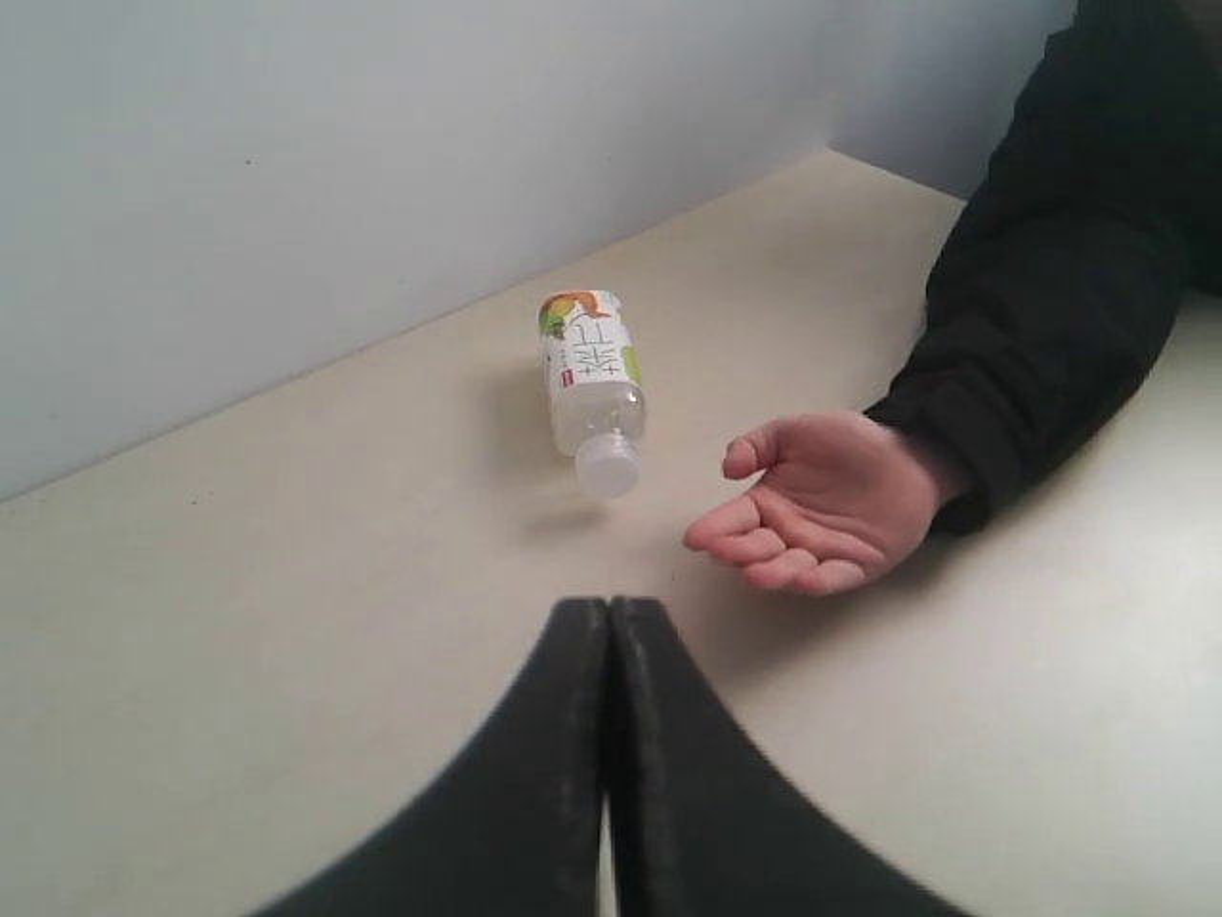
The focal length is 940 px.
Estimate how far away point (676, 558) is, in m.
0.558
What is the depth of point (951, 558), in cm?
56.2
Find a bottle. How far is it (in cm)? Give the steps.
Location: (596, 383)
Endpoints: (549, 400), (640, 388)
Size in pixels = √((640 - 549)² + (400 - 388)²) = 92 px
Real size ≈ 5.8 cm
Distance = focal length · real size / size in pixels = 940 · 5.8 / 92 = 59.3 cm
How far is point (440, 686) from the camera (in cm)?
48.6
